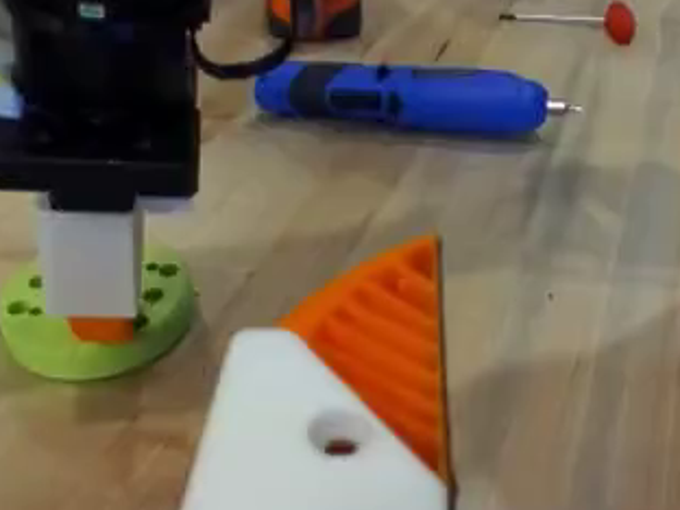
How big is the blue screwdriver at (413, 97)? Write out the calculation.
Actual size ≈ 23.6 cm
Edges: (255, 88), (575, 108)
Apparent size = √((575 - 255)² + (108 - 88)²) = 321 px
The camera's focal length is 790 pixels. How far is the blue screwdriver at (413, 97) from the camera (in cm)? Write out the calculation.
Distance = focal length × actual size / apparent size = 790 × 23.6 / 321 = 58.1 cm
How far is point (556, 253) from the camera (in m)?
0.463
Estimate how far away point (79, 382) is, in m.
0.365
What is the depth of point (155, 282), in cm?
39.2
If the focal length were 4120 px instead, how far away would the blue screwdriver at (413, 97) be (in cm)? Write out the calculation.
Distance = focal length × actual size / apparent size = 4120 × 23.6 / 321 = 302.9 cm
